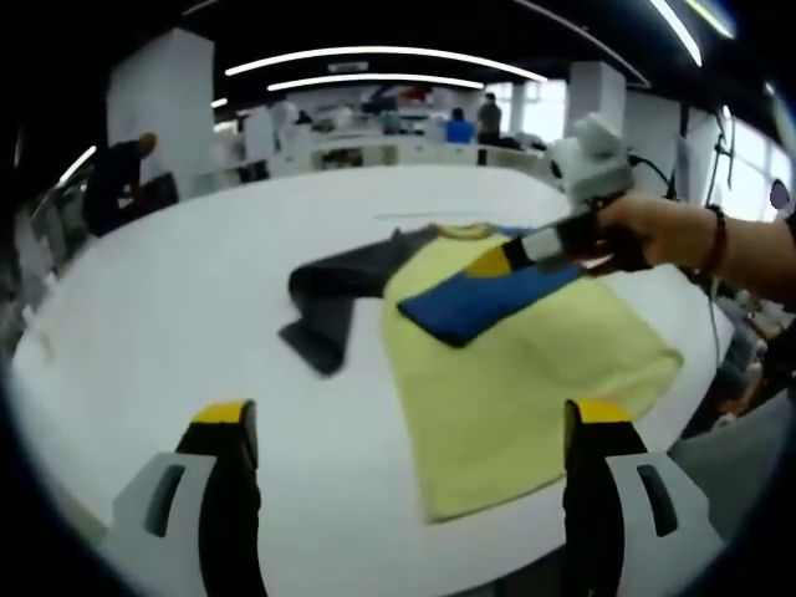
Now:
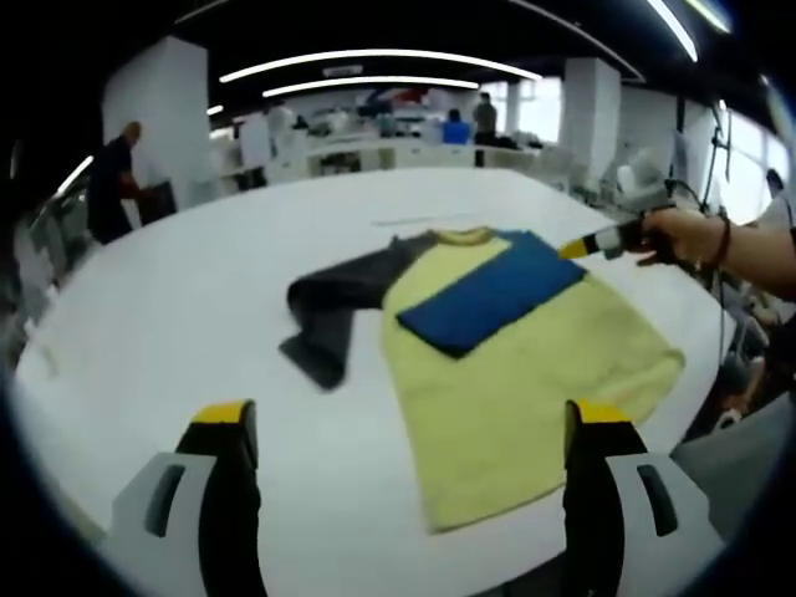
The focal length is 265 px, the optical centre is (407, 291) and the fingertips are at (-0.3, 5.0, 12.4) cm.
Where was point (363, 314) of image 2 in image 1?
[364, 302]
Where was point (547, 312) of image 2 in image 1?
[547, 307]
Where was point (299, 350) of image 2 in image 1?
[298, 336]
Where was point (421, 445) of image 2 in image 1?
[419, 434]
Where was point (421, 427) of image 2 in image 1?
[419, 415]
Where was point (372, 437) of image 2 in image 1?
[370, 423]
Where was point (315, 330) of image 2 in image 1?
[315, 316]
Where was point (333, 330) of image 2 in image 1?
[334, 317]
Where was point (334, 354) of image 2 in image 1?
[333, 340]
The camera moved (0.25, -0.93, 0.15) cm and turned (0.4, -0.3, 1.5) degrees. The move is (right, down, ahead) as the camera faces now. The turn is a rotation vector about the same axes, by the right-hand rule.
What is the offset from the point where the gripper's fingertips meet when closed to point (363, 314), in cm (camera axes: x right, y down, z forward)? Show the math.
Same point in image 1: (364, 302)
Lens distortion: small
Without the rotation = (364, 302) rotated by (-0.4, 0.3, -1.5) degrees = (366, 305)
Parallax in y = 305 - 314 = -9 px, too small to triangulate
Depth ≈ 31.0 cm
Right of the camera = (x - centre x) * depth / focal length = (363 - 407) * 31.0 / 265 = -5.1 cm
Down from the camera = (y - centre y) * depth / focal length = (314 - 291) * 31.0 / 265 = 2.7 cm
From the fingertips = (right, down, depth) - fingertips = (-5.1, 2.7, 31.0) - (-0.3, 5.0, 12.4) = (-4.8, -2.3, 18.6) cm
Between the fingers? no
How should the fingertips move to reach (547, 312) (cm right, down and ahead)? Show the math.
Same point in image 1: (547, 307)
Lens distortion: small
Without the rotation = (547, 307) rotated by (-0.4, 0.3, -1.5) degrees = (549, 305)
Parallax in y = 305 - 312 = -7 px, too small to triangulate
Depth ≈ 30.3 cm
Right of the camera ≈ 17.8 cm
Down from the camera ≈ 2.7 cm
From the fingertips = (right, down, depth) - fingertips = (17.8, 2.7, 30.3) - (-0.3, 5.0, 12.4) = (18.1, -2.3, 17.9) cm
Between the fingers? no
